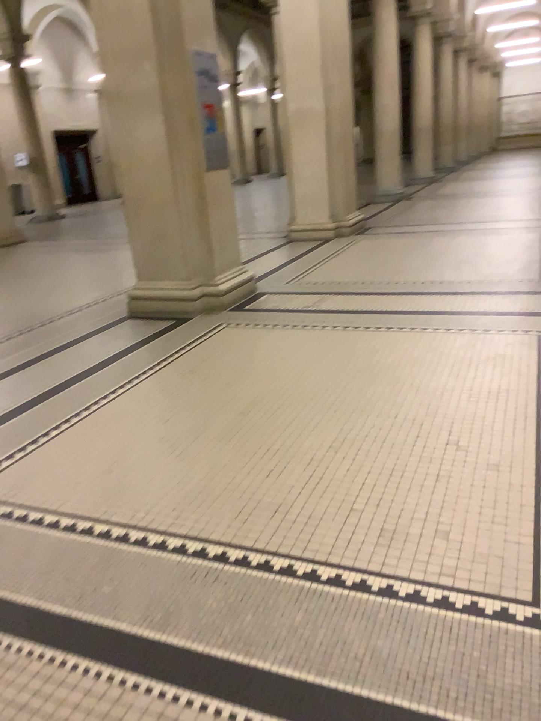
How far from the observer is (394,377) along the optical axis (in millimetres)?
3369

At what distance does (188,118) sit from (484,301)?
2.76m

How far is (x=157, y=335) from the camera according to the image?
15.2 feet

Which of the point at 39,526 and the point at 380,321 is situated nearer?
the point at 39,526

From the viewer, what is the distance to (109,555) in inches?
81.9

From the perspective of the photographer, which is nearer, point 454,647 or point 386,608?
point 454,647

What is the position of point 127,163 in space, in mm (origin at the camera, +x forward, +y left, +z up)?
(4848, 1161, 1542)

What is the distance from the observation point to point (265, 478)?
2467 mm

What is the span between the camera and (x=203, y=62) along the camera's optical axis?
4848 millimetres

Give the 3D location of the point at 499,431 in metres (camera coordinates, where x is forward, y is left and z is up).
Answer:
(2.66, -1.03, -0.35)

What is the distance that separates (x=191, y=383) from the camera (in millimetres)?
3598

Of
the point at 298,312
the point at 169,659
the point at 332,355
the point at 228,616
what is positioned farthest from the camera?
the point at 298,312

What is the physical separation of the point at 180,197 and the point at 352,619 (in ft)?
13.0

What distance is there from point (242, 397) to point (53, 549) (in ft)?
4.64

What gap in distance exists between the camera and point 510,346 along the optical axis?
3.67 m

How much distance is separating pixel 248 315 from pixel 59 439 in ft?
7.25

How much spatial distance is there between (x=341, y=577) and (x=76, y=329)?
372 centimetres

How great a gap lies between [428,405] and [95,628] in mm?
1872

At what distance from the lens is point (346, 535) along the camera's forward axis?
205 centimetres

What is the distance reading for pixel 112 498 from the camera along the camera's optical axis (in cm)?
243

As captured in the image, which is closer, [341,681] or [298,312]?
[341,681]

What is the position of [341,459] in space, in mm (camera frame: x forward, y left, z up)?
(2559, -308, -458)

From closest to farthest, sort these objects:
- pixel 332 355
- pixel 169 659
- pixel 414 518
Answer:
pixel 169 659, pixel 414 518, pixel 332 355
